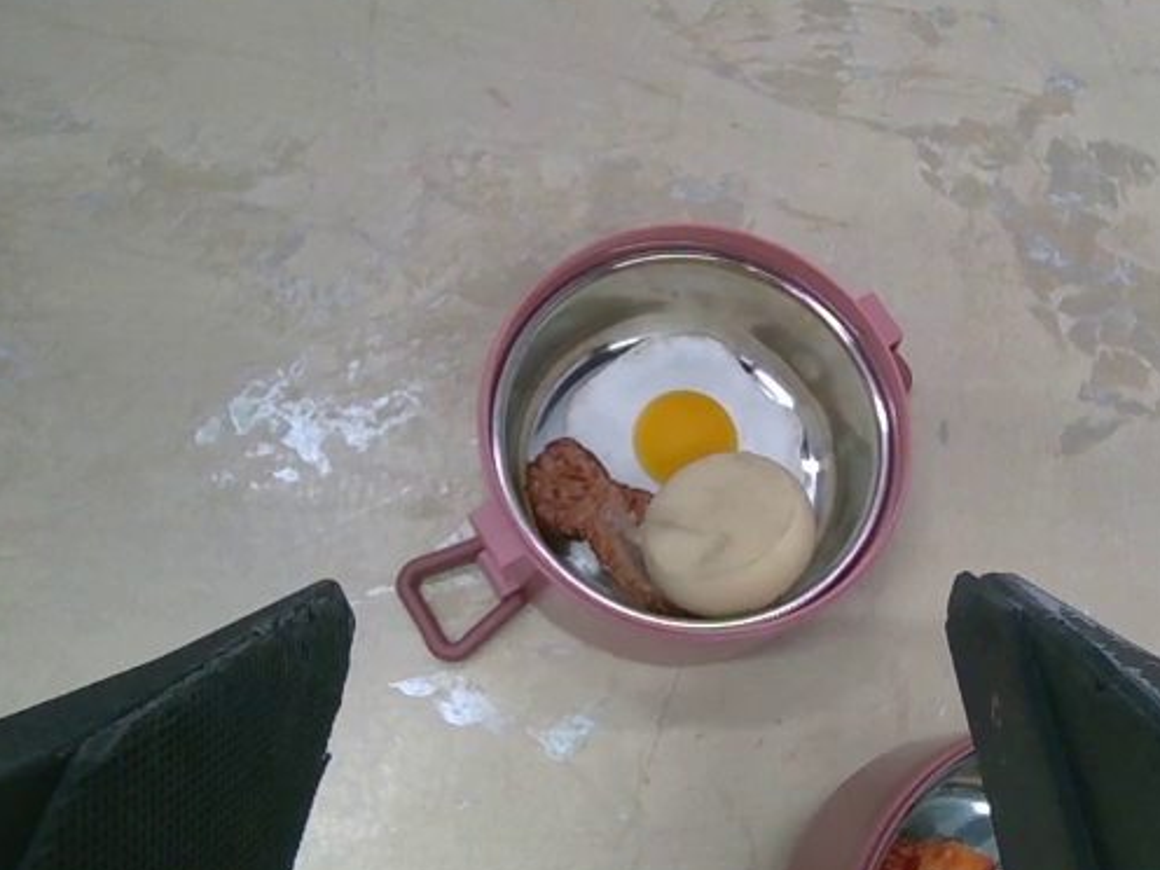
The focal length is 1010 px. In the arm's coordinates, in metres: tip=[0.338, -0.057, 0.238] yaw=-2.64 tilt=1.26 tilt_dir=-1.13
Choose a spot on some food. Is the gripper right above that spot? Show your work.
Food: at (730, 520)
Going straight down, the gripper lands at: (584, 746)
Gap right in the picture ≈ 0.041 m
Gap up in the picture ≈ 0.066 m
Picture right, in the arm's axes = (cos(yaw), sin(yaw)) = (cos(-2.64), sin(-2.64)) = (-0.877, -0.481)
Picture up, in the arm's axes = (-sin(yaw), cos(yaw)) = (0.481, -0.877)
Move = gap right · picture right + gap up · picture up = 0.041 · (-0.877, -0.481) + 0.066 · (0.481, -0.877) = (-0.004, -0.078) m
Target = tip + move = (0.338, -0.057) + (-0.004, -0.078) = (0.334, -0.135) m
Distance to move = √((-0.004)² + (-0.078)²) = 0.078 m
Lined up (within 0.02 m)? 0.078 ≥ 0.02, so no
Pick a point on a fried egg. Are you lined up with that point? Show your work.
Fried egg: at (674, 405)
Going straight down, the gripper lands at: (584, 746)
Gap right in the picture ≈ 0.027 m
Gap up in the picture ≈ 0.123 m
Picture right, in the arm's axes = (cos(yaw), sin(yaw)) = (cos(-2.64), sin(-2.64)) = (-0.877, -0.481)
Picture up, in the arm's axes = (-sin(yaw), cos(yaw)) = (0.481, -0.877)
Move = gap right · picture right + gap up · picture up = 0.027 · (-0.877, -0.481) + 0.123 · (0.481, -0.877) = (0.035, -0.121) m
Target = tip + move = (0.338, -0.057) + (0.035, -0.121) = (0.373, -0.178) m
Distance to move = √(0.035² + (-0.121)²) = 0.126 m
Lined up (within 0.02 m)? 0.126 ≥ 0.02, so no
